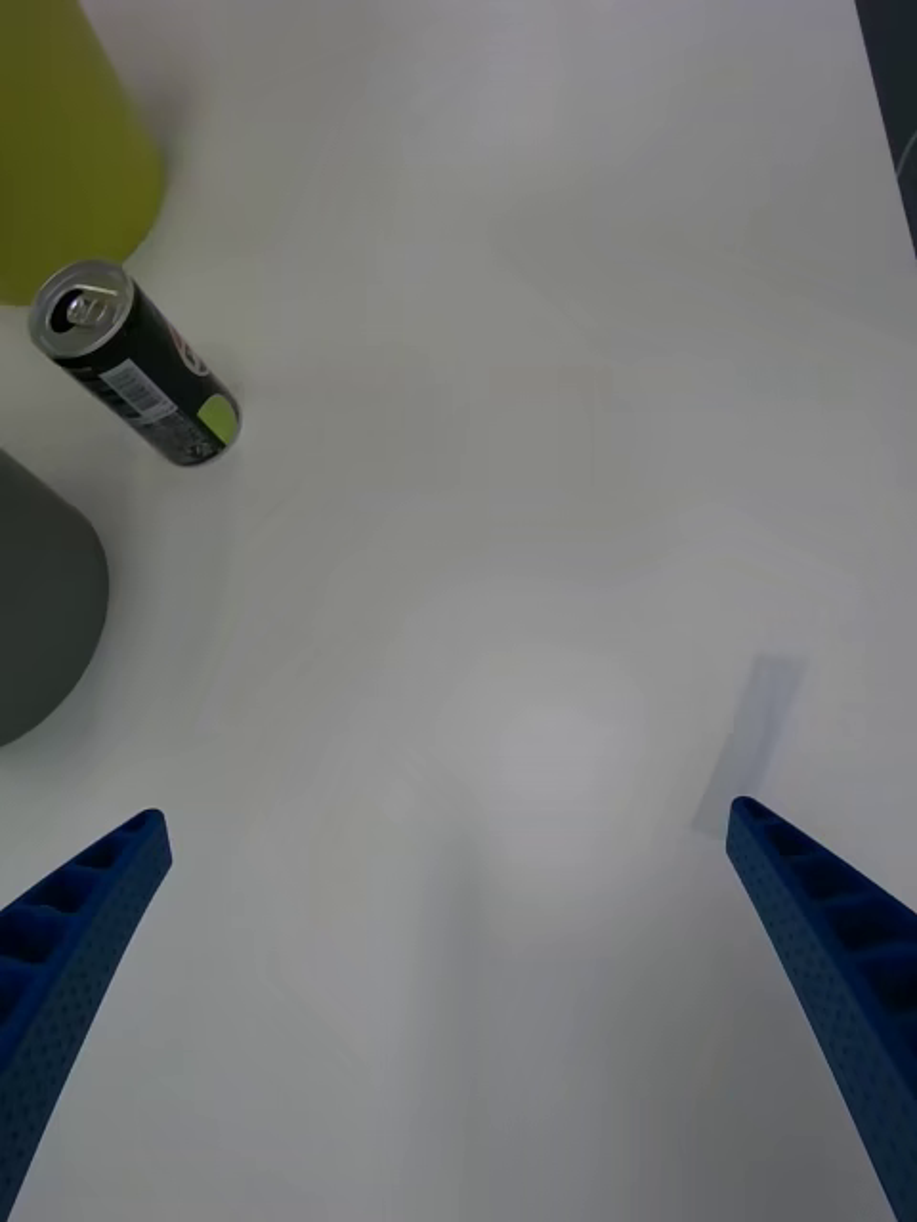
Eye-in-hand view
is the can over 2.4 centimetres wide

Yes

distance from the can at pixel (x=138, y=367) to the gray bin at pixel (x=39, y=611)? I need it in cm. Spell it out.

Thirteen centimetres

